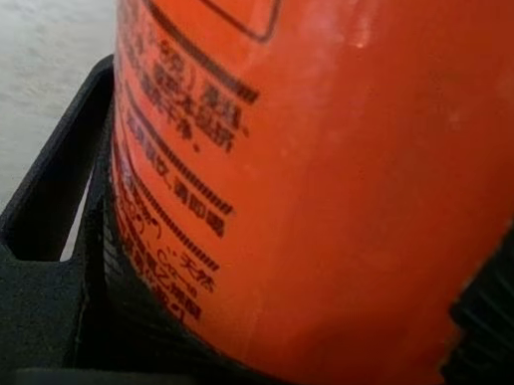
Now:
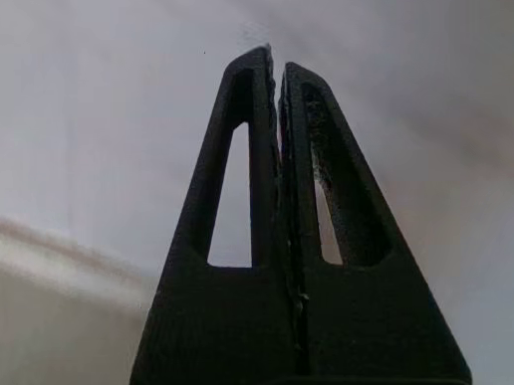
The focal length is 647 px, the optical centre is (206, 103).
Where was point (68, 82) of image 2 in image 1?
out of view
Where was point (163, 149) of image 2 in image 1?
out of view
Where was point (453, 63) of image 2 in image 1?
out of view
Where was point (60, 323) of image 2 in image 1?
out of view
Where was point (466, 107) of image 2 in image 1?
out of view
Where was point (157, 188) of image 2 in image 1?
out of view
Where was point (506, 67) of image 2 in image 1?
out of view
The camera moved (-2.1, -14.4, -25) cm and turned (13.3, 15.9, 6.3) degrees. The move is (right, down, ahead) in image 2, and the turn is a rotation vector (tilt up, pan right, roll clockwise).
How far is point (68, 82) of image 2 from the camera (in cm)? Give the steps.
In image 1: out of view, so can't triangulate
Depth ~ 35.0 cm
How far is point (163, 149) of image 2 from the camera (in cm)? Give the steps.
In image 1: out of view, so can't triangulate
Depth ~ 36.6 cm
